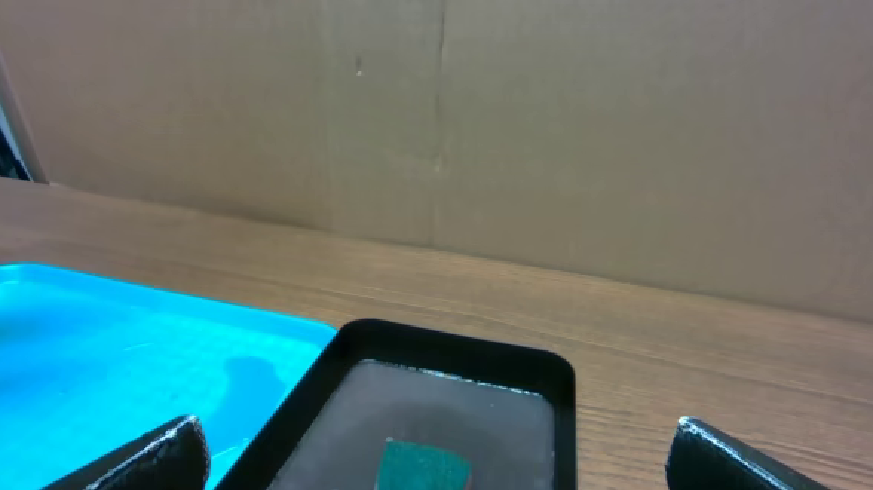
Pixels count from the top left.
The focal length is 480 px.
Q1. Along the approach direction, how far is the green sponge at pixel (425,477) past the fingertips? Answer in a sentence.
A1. The forward distance from the fingertips along the approach axis to the green sponge at pixel (425,477) is 14.0 centimetres.

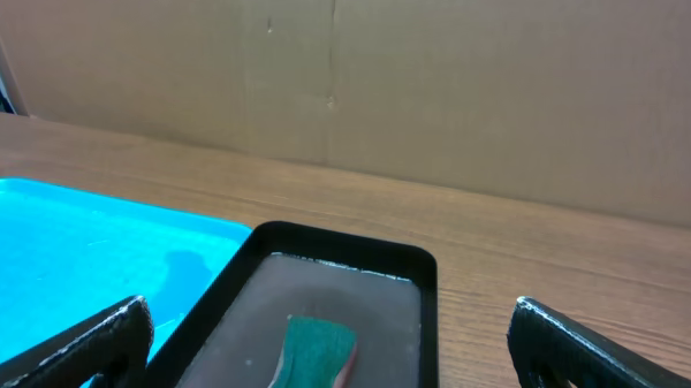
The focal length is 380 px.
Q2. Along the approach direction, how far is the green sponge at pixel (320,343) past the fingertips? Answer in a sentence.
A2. The forward distance from the fingertips along the approach axis to the green sponge at pixel (320,343) is 14.5 centimetres.

